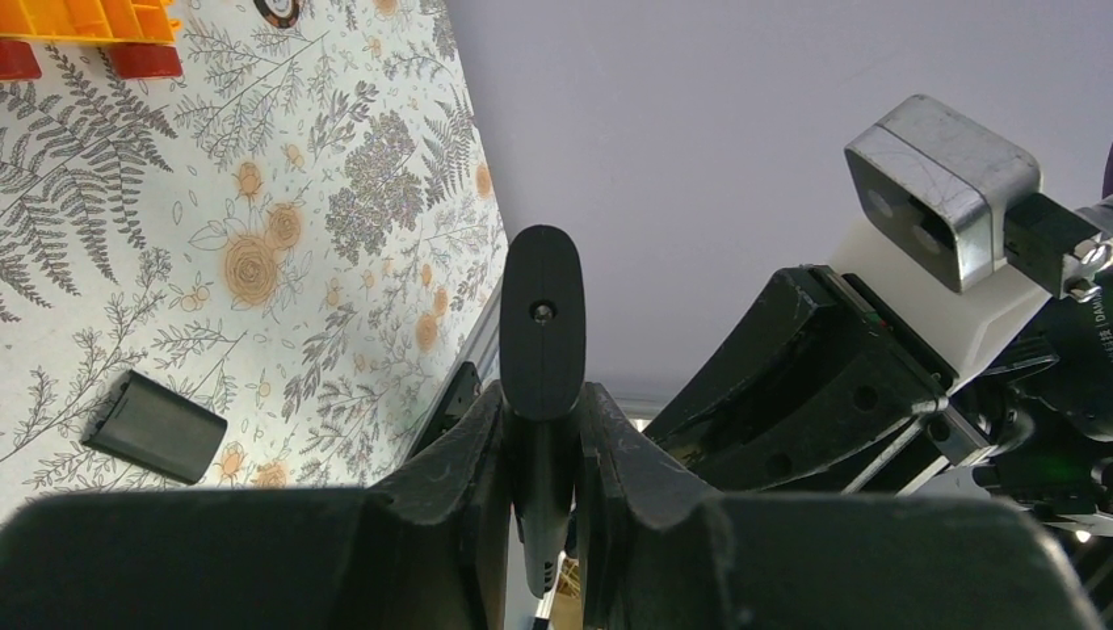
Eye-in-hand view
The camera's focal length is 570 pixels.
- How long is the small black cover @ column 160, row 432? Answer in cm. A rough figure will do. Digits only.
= 6
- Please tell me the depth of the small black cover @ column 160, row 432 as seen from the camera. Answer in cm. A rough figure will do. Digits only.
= 29
